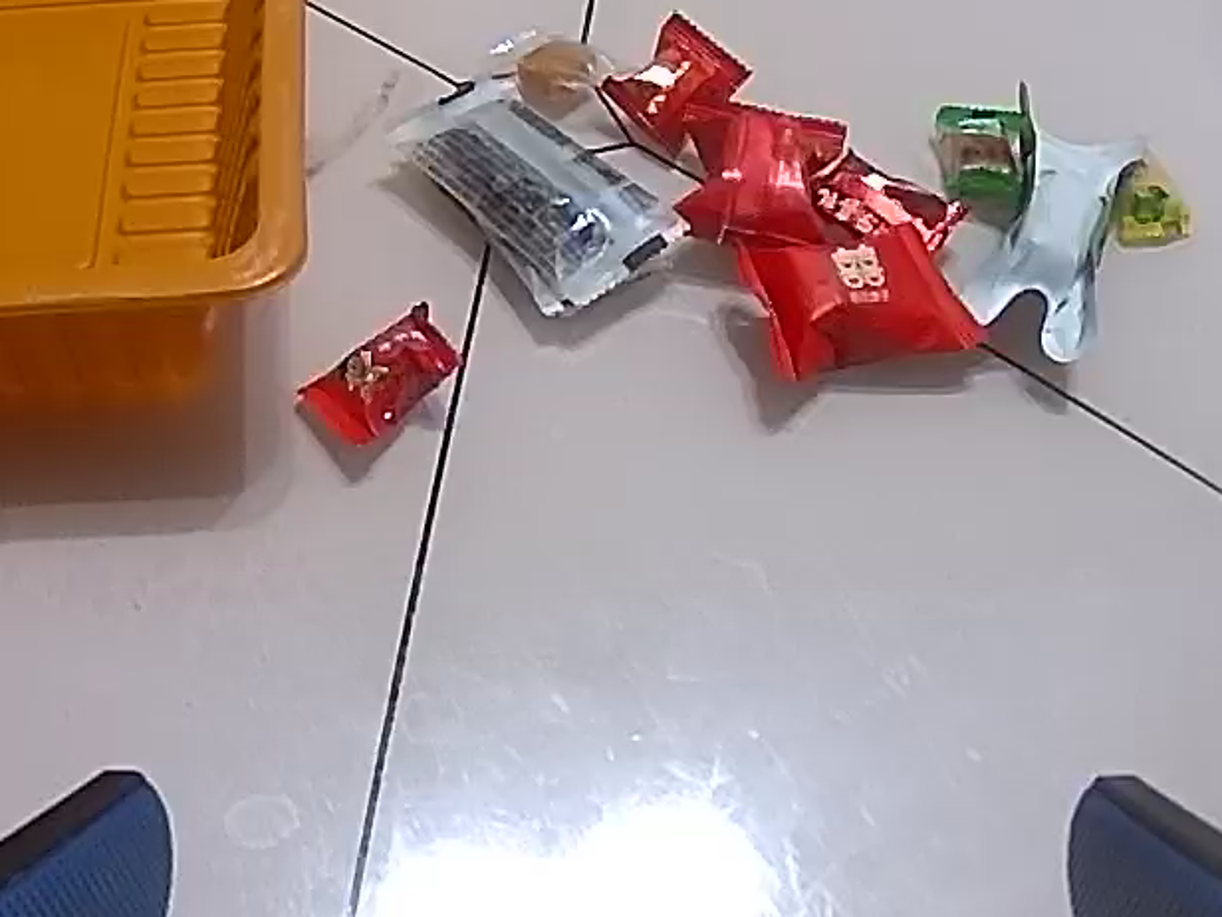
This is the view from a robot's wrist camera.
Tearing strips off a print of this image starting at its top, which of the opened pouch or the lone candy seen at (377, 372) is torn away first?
The opened pouch
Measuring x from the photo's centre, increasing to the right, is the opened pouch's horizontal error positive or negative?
Positive
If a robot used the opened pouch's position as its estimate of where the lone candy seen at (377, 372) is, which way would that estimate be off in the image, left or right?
Right
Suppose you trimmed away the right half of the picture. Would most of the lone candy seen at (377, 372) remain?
Yes
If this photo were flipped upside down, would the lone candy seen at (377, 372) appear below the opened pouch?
No
